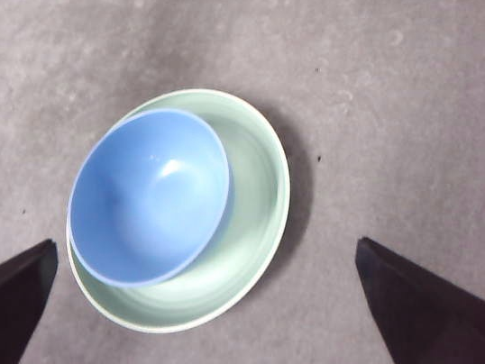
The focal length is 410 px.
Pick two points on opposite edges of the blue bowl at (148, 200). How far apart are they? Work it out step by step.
Actual size: about 13.4 cm
Edges: (92, 273), (205, 122)
Apparent size = sqrt((205 - 92)^2 + (273 - 122)^2) = 189 px
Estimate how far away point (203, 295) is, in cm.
30.7
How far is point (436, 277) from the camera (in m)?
0.095
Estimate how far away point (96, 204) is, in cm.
34.0
